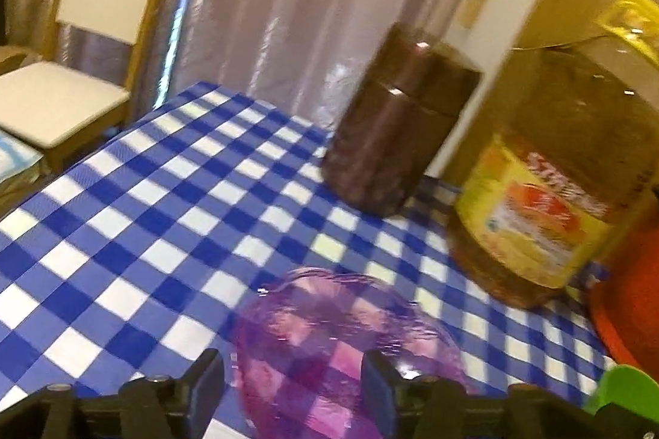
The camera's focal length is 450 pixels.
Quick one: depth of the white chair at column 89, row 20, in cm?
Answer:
The white chair at column 89, row 20 sits about 114 cm away.
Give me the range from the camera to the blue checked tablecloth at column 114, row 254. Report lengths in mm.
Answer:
327 mm from the camera.
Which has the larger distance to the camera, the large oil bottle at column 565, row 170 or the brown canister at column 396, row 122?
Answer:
I'd go with the brown canister.
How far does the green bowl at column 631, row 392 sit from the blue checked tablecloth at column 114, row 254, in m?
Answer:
0.48 m or so.
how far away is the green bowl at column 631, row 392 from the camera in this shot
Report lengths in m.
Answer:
About 0.32 m.
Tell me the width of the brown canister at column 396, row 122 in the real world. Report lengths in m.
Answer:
That'd be about 0.11 m.
